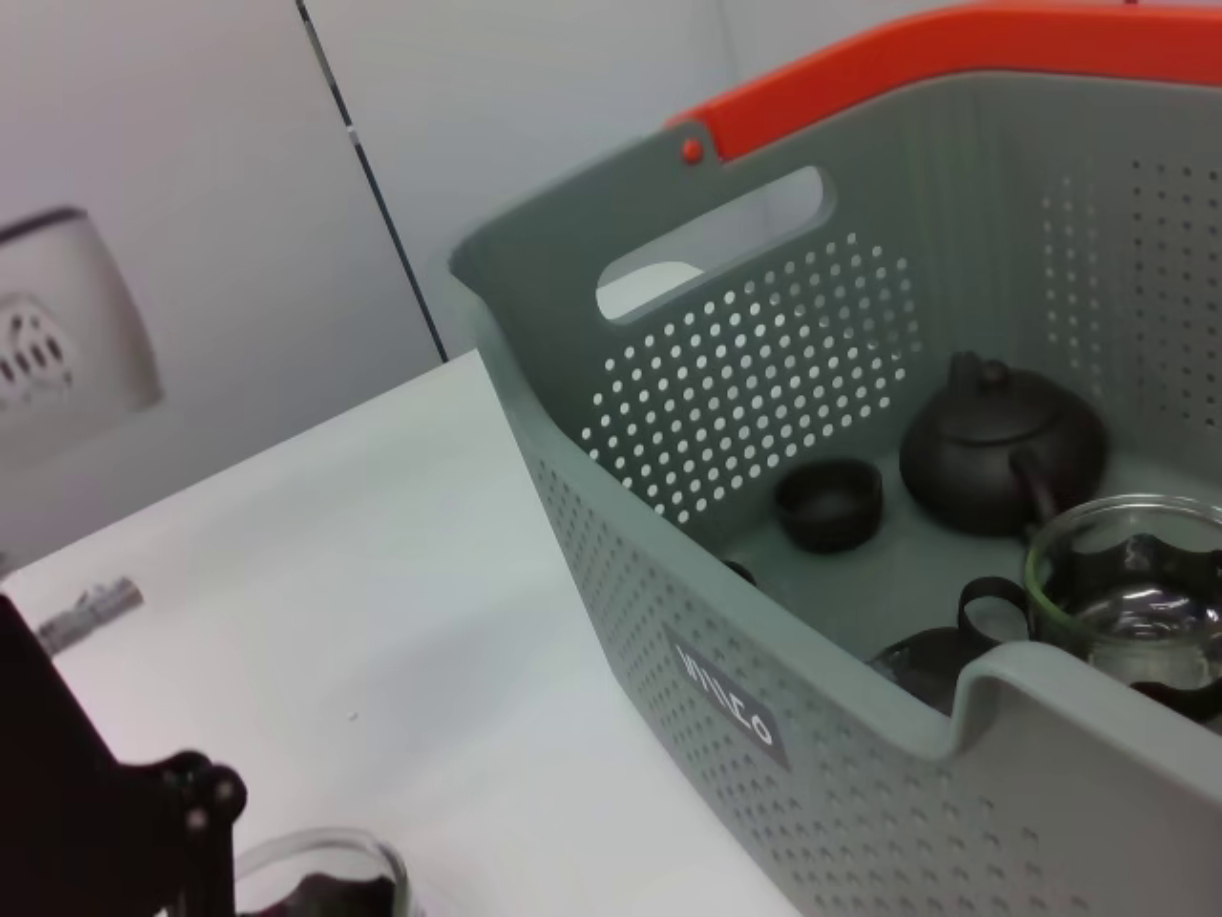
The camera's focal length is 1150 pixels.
Q: How wide does the small dark cup measure? [inches]
A: ~1.8 inches
Q: The dark teapot at column 1003, row 449 is how far from the small dark cup at column 825, row 501? [inches]
A: ~3.1 inches
Q: Can you tell how far the small dark cup is from the camera? [inches]
A: ~20.1 inches
